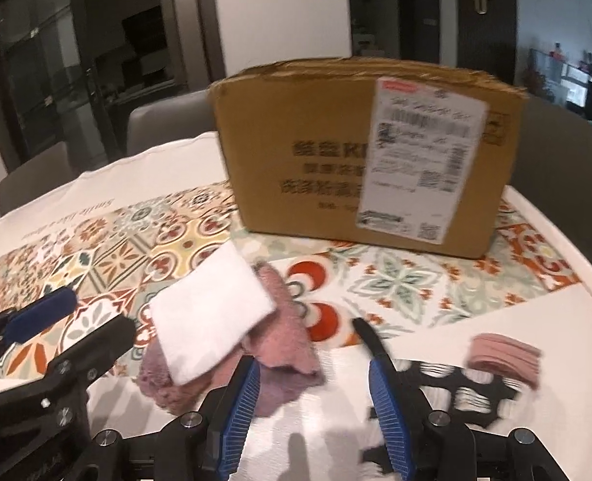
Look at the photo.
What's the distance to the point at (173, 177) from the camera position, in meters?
~0.460 meters.
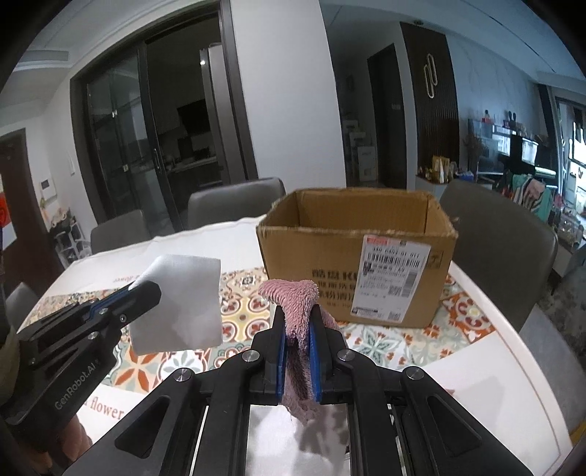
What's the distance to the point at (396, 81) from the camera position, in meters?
~2.001 meters.
